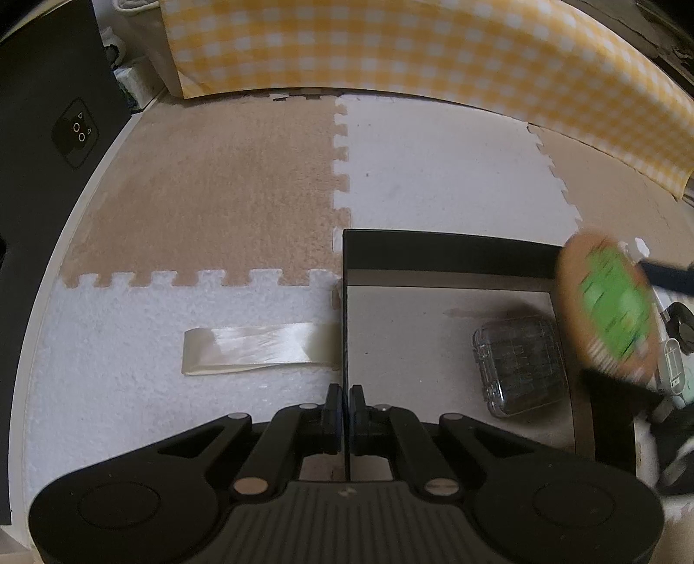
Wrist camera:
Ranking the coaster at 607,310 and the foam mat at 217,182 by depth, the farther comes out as the foam mat.
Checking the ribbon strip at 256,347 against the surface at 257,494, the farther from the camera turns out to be the ribbon strip at 256,347.
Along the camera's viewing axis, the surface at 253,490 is 2.2in out.
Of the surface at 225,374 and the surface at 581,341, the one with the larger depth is the surface at 225,374.
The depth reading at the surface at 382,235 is 7.7in.
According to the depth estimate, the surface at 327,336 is 9.1in from the camera.
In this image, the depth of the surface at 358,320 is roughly 9.4in.
